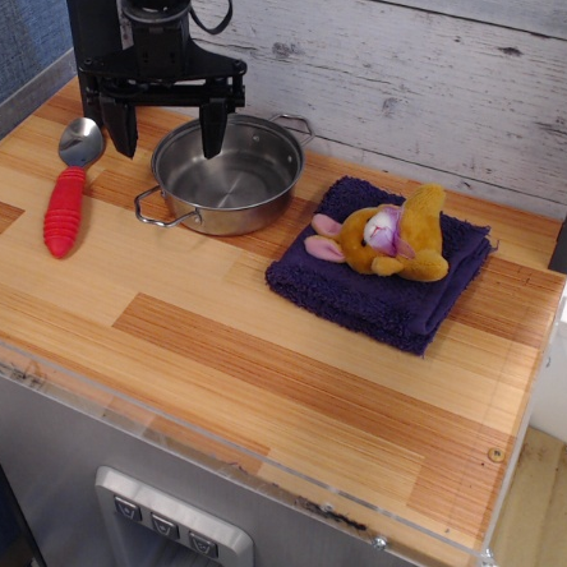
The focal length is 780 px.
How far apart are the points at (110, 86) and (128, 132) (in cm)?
3.4
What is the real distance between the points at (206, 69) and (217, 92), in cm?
1.6
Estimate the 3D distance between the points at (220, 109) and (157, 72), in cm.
4.5
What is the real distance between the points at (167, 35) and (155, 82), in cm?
3.4
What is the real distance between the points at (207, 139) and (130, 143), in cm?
5.2
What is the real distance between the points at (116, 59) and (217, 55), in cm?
6.2
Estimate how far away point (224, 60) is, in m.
0.476
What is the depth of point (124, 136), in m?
0.502
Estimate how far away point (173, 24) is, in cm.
43.0
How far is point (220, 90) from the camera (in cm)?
48.0
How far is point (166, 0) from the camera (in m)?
0.422
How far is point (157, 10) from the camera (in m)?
0.429
